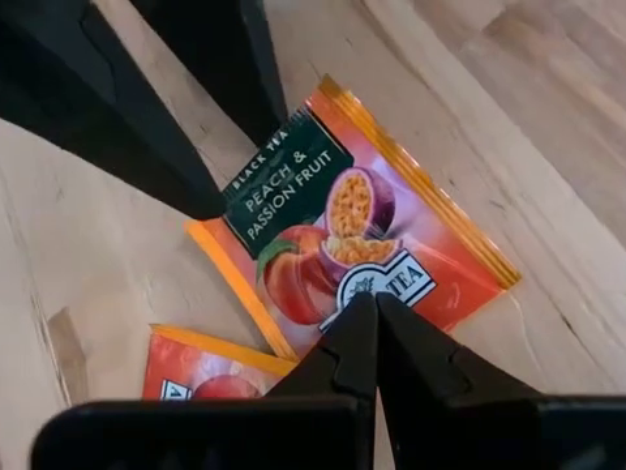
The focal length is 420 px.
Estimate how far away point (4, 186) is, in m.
0.182
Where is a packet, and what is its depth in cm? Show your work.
Position in the image: (339, 226)
Endpoints: (261, 330), (425, 175)
Span in pixels = √((425 − 261)² + (330 − 175)²) = 226 px
Actual span ≈ 6.4 cm
Distance from the camera = focal length × actual span ÷ span in pixels = 420 × 6.4 ÷ 226 = 11.9 cm
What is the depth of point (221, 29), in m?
0.124
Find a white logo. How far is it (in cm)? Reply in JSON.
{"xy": [174, 389], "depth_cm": 13.3}
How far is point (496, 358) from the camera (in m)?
0.101
